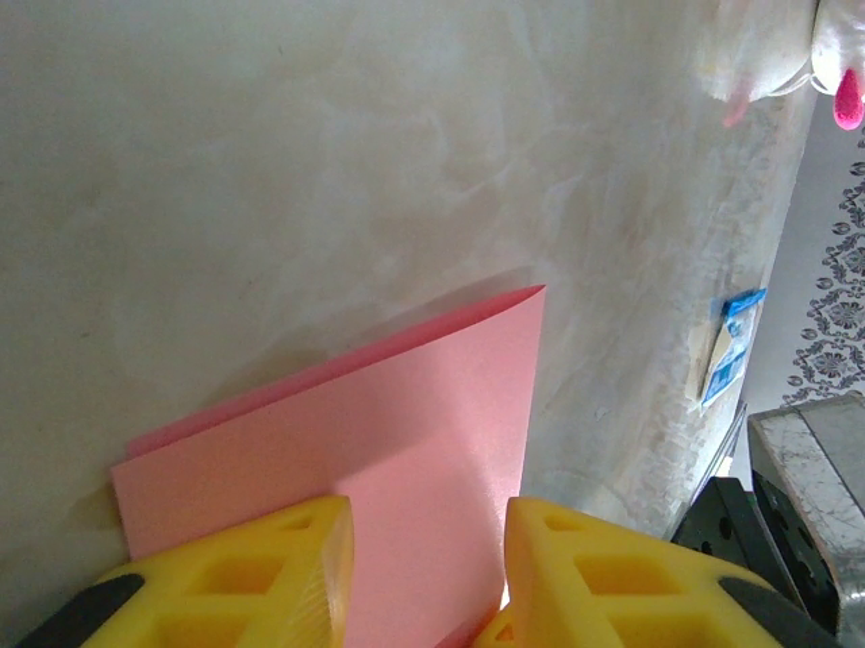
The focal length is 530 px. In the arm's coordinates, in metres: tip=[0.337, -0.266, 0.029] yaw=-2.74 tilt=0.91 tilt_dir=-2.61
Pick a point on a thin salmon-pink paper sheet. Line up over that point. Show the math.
Thin salmon-pink paper sheet: pixel (410, 425)
Going straight down, the gripper lands at: (367, 489)
Gap right in the image ≈ 0.012 m
Gap up in the image ≈ 0.008 m
Image right, in the arm's axes = (cos(yaw), sin(yaw)) = (cos(-2.74), sin(-2.74)) = (-0.920, -0.391)
Image up, in the arm's axes = (-sin(yaw), cos(yaw)) = (0.391, -0.920)
Move = gap right * image right + gap up * image up = 0.012 * (-0.920, -0.391) + 0.008 * (0.391, -0.920) = (-0.008, -0.012) m
Goal = tip + move = (0.337, -0.266) + (-0.008, -0.012) = (0.329, -0.278) m
Distance to move = sqrt((-0.008)^2 + (-0.012)^2) = 0.014 m
Lined up already (within 0.02 m)? 0.014 < 0.02, so yes
